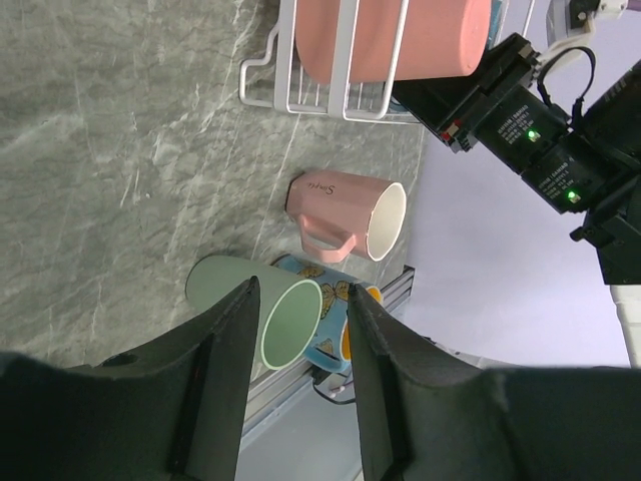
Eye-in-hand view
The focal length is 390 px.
deeper of point (612, 351) and the mint green cup at (225, 279): Point (612, 351)
farther target (the blue butterfly mug at (323, 341), point (171, 342)): The blue butterfly mug at (323, 341)
the pale pink mug at (346, 210) depth from viewpoint: 37.7 centimeters
estimated depth of point (194, 228): 34.0 centimeters
point (62, 233) camera distance: 25.1 centimeters
